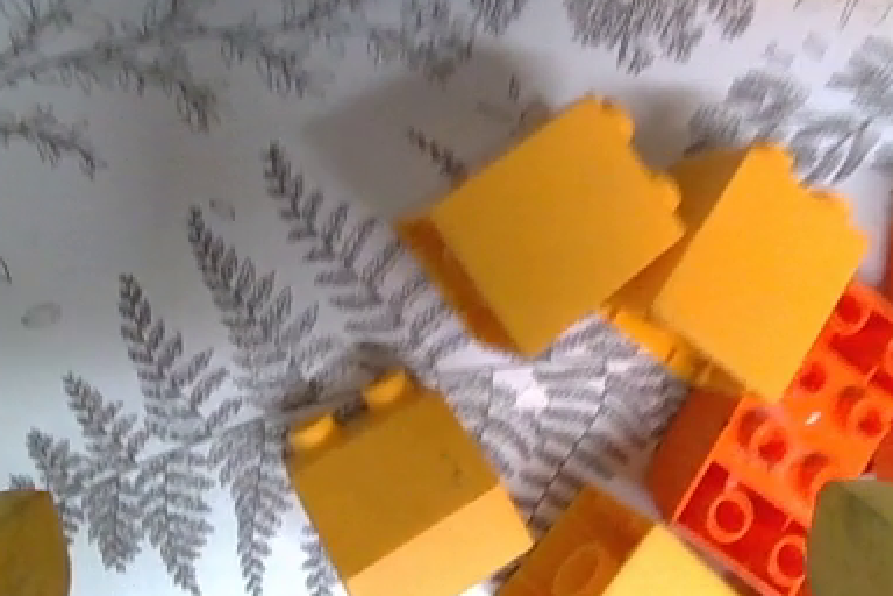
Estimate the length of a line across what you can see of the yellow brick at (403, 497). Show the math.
Real size ≈ 3.1 cm
Edges: (323, 546), (481, 451)
Apparent size = √((481 - 323)² + (546 - 451)²) = 184 px
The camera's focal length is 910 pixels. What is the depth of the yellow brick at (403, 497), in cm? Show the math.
Depth = focal length · real size / apparent size = 910 · 3.1 / 184 = 15.3 cm
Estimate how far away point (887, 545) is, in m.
0.08
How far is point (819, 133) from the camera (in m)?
0.21
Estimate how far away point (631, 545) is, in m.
0.16
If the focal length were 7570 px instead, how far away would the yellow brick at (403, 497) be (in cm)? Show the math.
Depth = focal length · real size / apparent size = 7570 · 3.1 / 184 = 127.5 cm
